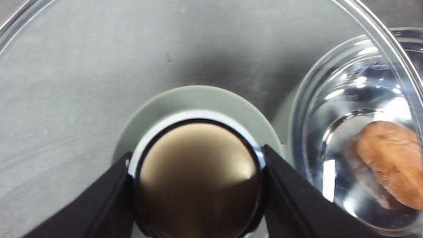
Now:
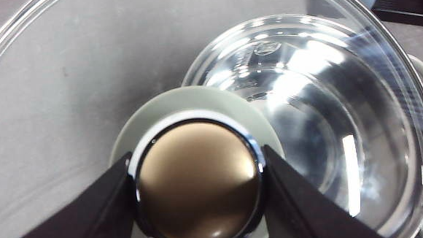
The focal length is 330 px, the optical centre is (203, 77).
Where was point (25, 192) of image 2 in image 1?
hidden
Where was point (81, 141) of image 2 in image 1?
hidden
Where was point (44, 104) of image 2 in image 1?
[146, 84]
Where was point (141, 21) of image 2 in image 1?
[244, 17]
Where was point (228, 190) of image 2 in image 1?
moved
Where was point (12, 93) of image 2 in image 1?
[119, 69]
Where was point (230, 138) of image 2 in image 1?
moved
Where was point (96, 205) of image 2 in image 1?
on the gripper
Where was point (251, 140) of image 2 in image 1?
moved
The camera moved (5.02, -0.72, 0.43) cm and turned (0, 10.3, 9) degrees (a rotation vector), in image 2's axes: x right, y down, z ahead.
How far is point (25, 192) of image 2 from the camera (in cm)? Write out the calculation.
In image 1: hidden, so can't triangulate
Depth ≈ 39.5 cm
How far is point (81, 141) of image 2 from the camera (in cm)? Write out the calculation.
In image 1: hidden, so can't triangulate
Depth ≈ 42.3 cm
